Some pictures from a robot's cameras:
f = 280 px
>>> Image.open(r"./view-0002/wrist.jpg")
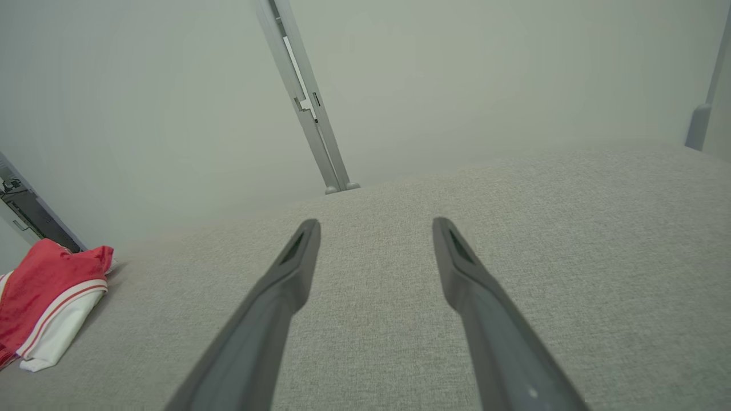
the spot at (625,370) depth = 16 cm.
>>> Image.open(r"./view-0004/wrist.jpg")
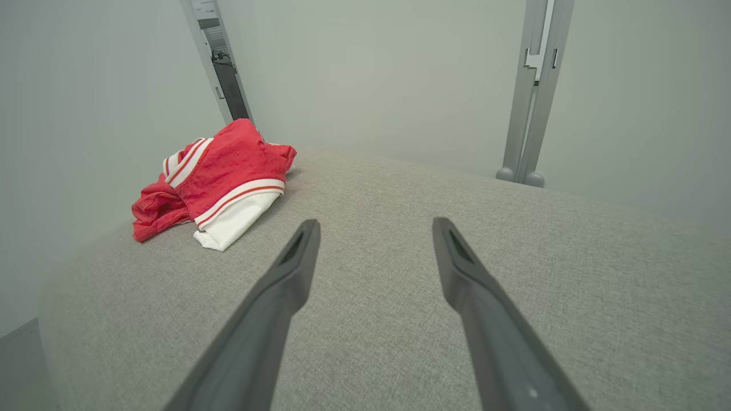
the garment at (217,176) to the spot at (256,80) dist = 81 cm.
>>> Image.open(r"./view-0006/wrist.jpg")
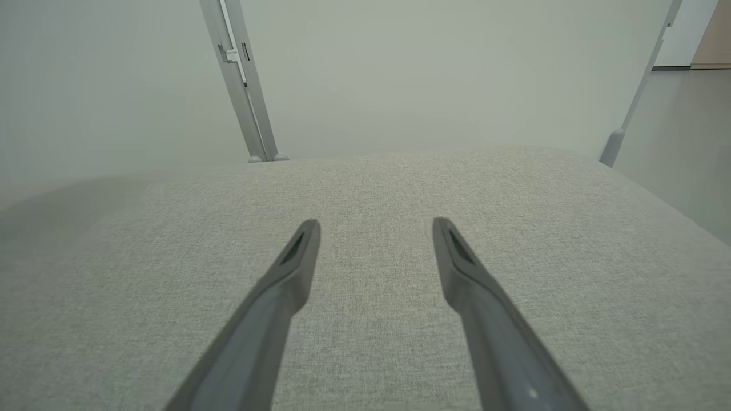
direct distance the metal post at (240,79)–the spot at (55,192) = 40 cm.
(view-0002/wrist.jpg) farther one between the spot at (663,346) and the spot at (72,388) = The spot at (72,388).
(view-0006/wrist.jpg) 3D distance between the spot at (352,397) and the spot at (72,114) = 91 cm.
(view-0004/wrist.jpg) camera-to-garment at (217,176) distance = 37 cm.
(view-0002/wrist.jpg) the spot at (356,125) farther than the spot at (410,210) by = 37 cm.
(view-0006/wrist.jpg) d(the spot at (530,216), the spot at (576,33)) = 62 cm.
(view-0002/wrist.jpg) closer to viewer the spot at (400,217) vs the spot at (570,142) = The spot at (400,217).
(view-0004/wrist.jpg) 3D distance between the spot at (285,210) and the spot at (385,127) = 53 cm.
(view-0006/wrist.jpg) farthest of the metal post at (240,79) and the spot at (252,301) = The metal post at (240,79).
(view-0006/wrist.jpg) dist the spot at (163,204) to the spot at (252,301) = 32 cm.
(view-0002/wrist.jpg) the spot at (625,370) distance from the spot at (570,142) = 73 cm.
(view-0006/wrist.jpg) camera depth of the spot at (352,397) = 15 cm.
